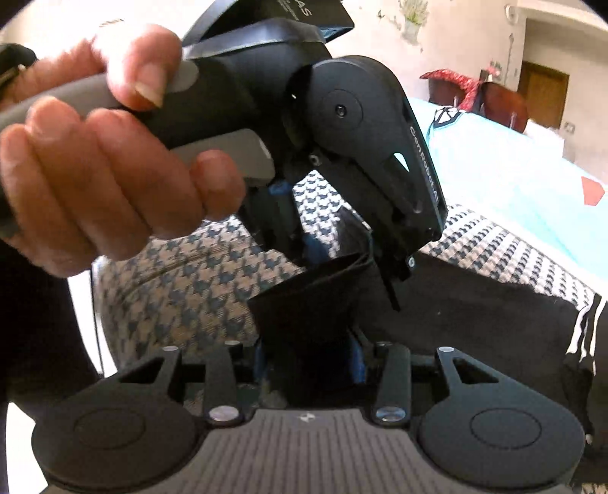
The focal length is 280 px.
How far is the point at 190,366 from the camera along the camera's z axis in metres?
0.078

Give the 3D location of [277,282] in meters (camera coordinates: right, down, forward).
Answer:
(-0.022, 0.014, 0.216)

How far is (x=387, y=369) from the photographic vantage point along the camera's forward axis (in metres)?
0.074

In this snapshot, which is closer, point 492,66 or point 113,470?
point 113,470

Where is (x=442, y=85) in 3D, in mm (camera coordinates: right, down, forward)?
(855, -1118, 1371)

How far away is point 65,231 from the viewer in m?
0.061

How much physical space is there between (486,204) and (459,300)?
312 millimetres

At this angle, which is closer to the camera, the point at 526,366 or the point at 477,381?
the point at 477,381

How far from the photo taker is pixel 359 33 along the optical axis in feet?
4.146

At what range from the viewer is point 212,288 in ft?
0.658

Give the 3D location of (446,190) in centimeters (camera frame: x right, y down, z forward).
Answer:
(25.3, -13.3, 45.6)

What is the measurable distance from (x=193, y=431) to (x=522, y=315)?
0.260 meters

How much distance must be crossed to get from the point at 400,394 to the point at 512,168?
50.6 cm

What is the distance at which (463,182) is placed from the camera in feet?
1.465

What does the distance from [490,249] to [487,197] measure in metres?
0.176

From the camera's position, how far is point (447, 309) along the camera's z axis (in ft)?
0.682

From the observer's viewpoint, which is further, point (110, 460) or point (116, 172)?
point (116, 172)

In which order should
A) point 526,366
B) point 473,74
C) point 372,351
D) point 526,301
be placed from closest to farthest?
1. point 372,351
2. point 526,366
3. point 526,301
4. point 473,74

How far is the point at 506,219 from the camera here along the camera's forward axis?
39.7 cm

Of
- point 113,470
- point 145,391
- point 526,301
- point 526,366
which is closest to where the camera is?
point 113,470

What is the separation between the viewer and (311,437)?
4.8 cm

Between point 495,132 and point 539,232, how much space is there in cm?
19.7

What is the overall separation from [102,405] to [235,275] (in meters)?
0.170
